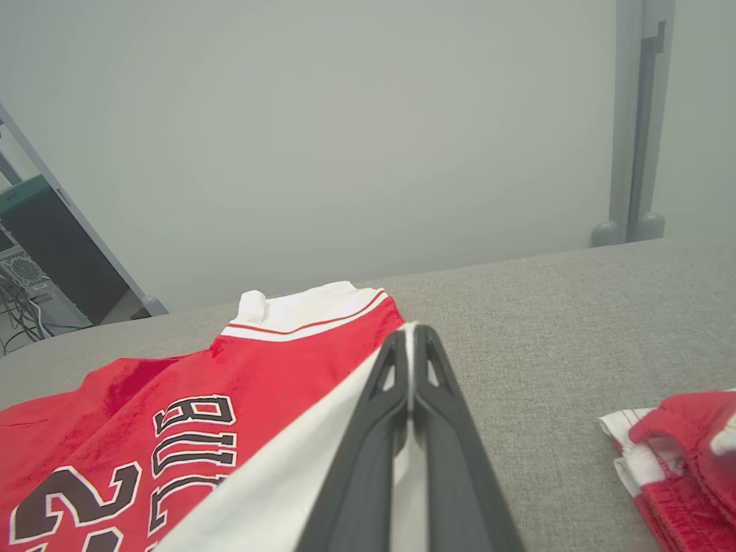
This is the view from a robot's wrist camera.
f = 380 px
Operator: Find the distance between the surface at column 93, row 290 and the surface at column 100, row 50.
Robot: 83.4 cm.
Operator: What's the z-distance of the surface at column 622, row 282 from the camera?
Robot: 28.0 cm.
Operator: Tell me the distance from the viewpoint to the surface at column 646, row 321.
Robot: 23.9 cm.
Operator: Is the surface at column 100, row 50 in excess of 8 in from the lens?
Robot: Yes.
